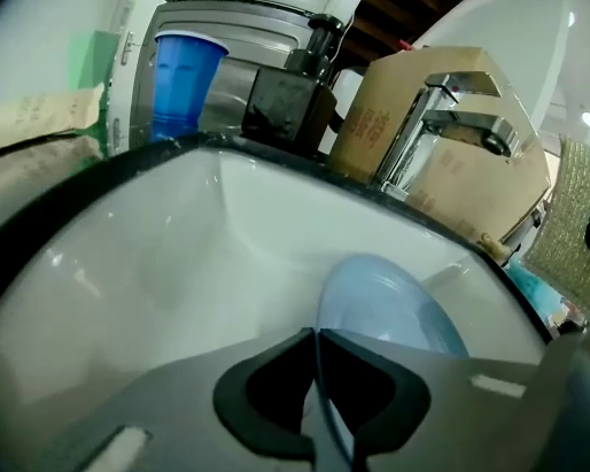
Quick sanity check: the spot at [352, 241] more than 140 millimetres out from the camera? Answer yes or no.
Yes.
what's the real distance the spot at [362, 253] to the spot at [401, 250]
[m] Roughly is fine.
About 0.06 metres.
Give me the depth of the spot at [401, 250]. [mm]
About 208 millimetres.
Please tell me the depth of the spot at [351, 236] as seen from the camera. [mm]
About 198 millimetres.
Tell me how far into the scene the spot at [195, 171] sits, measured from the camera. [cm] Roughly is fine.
About 12 centimetres.
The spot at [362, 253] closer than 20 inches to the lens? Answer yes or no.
Yes.
